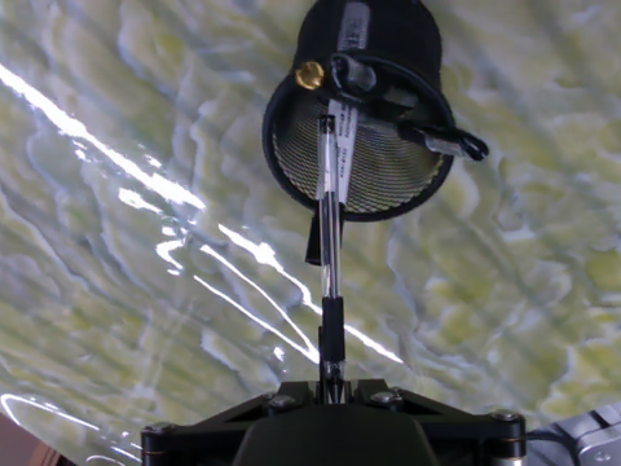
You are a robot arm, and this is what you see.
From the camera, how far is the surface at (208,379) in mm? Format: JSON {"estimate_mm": 583}
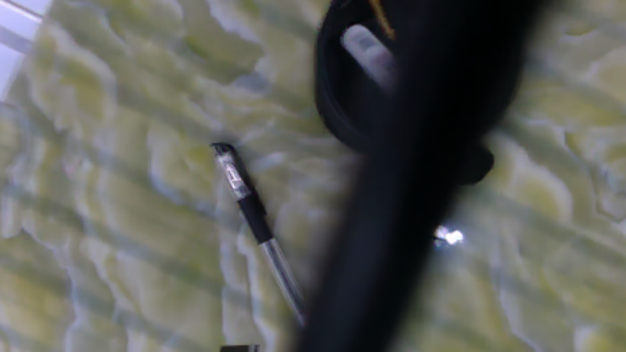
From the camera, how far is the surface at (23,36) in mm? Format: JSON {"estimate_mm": 353}
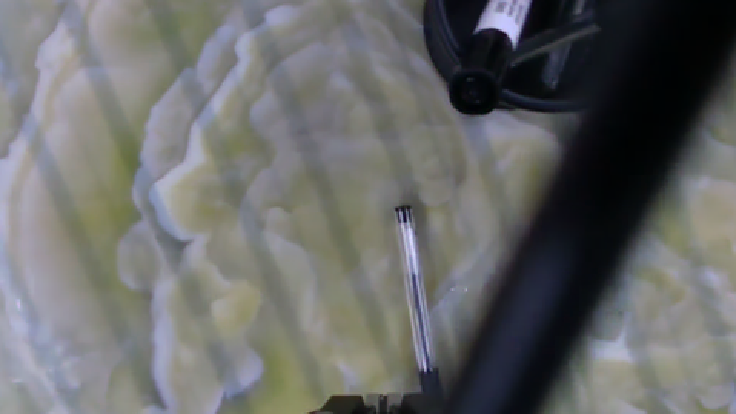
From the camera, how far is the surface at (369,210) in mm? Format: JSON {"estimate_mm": 341}
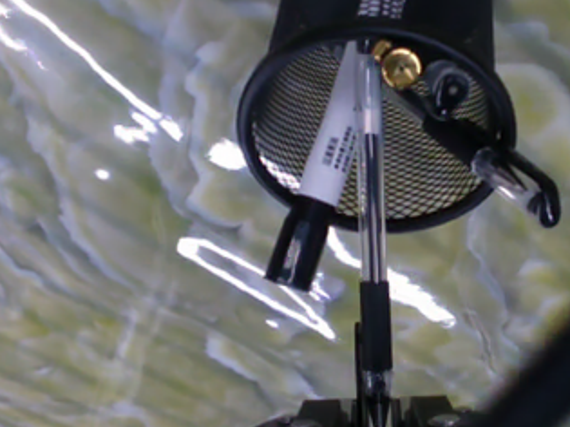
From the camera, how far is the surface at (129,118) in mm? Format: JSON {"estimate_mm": 403}
